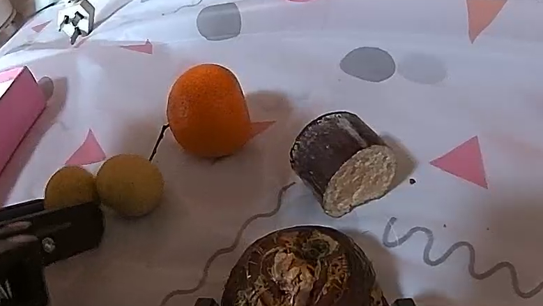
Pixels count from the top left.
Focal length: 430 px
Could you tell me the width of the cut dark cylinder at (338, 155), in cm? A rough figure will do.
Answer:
3 cm.
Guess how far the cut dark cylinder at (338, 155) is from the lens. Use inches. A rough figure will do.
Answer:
6 in.
